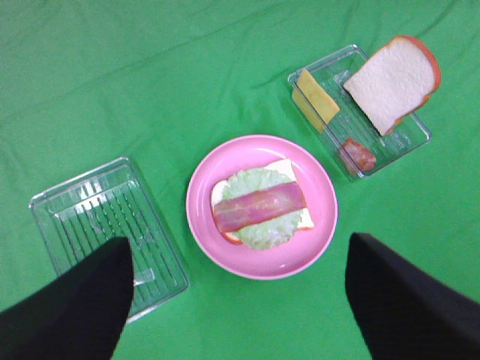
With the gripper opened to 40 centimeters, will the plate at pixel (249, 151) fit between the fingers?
yes
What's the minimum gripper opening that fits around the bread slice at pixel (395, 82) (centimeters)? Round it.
approx. 13 centimeters
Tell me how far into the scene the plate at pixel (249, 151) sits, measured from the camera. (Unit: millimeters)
approx. 553 millimeters
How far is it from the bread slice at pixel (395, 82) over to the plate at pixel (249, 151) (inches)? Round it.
approx. 9 inches
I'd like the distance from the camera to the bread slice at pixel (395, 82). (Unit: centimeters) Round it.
approx. 55 centimeters
